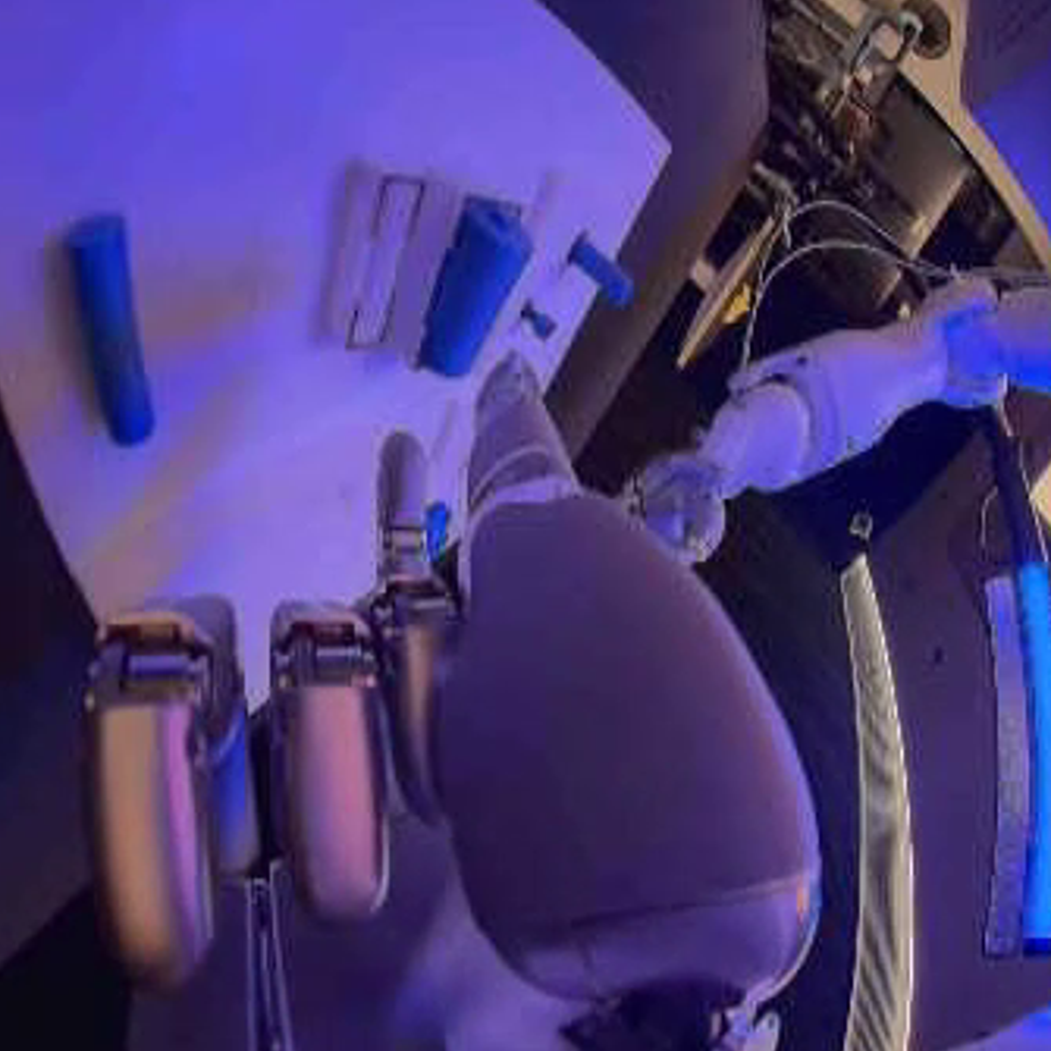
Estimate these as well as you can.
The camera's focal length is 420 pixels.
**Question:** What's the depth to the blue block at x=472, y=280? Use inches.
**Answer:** 5.8 inches from the camera.

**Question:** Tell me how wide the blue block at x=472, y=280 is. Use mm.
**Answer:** I'd estimate 28 millimetres.

